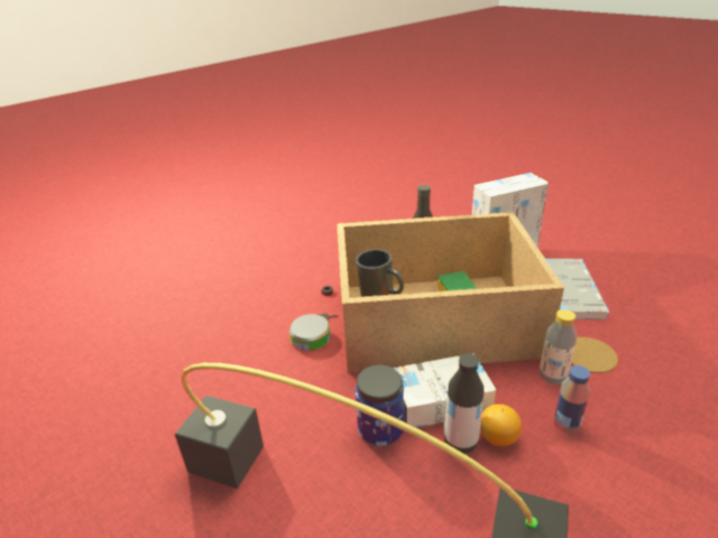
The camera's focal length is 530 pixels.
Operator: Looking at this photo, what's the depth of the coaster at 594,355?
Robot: It's about 103.3 centimetres away.
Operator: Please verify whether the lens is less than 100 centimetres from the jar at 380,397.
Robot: Yes.
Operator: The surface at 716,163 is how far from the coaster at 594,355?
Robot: I get 121.7 centimetres.
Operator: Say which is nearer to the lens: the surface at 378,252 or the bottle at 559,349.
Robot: The bottle at 559,349 sits closer.
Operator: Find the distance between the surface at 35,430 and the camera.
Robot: Roughly 93.6 centimetres.
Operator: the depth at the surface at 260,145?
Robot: It's 215.3 centimetres away.
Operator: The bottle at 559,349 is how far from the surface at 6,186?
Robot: roughly 193.4 centimetres
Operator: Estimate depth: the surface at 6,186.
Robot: 189.2 centimetres or so.
